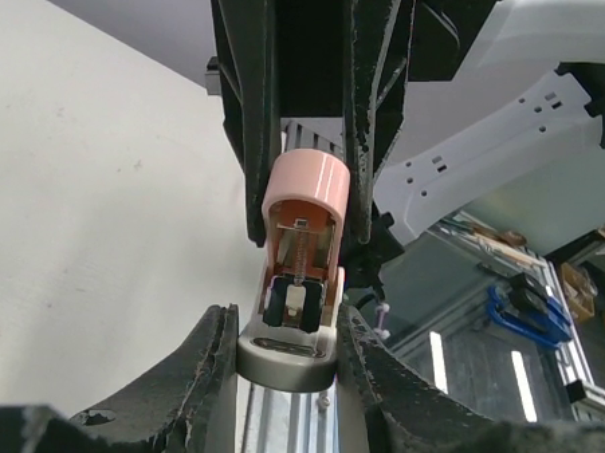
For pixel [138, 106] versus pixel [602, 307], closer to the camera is pixel [138, 106].
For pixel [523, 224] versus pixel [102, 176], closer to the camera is pixel [102, 176].
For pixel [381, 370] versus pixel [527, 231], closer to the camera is pixel [381, 370].
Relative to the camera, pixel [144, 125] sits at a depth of 23.9 in.
